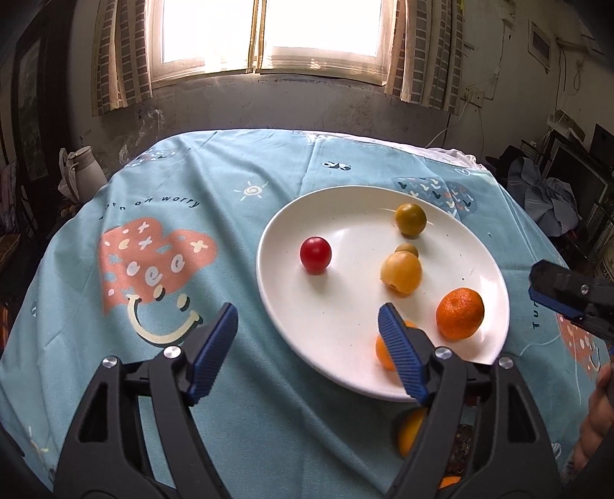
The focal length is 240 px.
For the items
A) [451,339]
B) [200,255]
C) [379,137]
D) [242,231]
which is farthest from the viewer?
[379,137]

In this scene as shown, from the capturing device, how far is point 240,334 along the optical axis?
16.2cm

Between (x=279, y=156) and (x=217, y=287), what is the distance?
0.31 metres

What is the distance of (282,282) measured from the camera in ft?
0.65

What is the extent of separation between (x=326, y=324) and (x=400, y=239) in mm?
143

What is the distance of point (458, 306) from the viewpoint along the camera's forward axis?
6.43 inches

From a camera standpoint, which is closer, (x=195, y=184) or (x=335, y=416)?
(x=335, y=416)

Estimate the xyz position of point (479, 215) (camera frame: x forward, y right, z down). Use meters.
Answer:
(0.311, 0.285, -0.047)

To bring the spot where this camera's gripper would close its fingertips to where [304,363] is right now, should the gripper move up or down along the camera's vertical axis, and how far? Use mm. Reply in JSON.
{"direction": "down", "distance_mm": 52}

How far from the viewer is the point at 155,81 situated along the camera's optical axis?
0.70 m

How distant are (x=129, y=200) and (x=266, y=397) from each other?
33.0 centimetres

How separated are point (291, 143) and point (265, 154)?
75mm

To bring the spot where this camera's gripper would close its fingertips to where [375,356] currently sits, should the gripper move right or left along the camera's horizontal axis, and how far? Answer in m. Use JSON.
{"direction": "right", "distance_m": 0.052}

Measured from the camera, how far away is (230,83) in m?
0.78

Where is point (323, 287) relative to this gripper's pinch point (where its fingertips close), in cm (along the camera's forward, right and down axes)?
(7.8, 1.5, 0.4)

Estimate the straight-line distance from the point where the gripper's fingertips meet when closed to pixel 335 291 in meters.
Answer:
0.08

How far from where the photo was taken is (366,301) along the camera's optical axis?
20.0 centimetres

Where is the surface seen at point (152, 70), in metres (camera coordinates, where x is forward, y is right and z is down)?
(0.699, -0.729, -0.815)

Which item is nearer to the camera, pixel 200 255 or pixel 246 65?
pixel 200 255

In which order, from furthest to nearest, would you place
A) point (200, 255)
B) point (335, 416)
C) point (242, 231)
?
point (242, 231)
point (200, 255)
point (335, 416)

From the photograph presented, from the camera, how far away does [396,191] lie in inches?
11.66

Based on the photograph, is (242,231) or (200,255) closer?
(200,255)

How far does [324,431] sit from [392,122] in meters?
1.12

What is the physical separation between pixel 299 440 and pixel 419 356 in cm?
10.9

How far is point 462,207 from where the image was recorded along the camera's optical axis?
0.31m

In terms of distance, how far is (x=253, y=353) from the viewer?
6.02 inches

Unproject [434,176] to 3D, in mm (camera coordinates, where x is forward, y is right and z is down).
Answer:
(367, 229, -119)
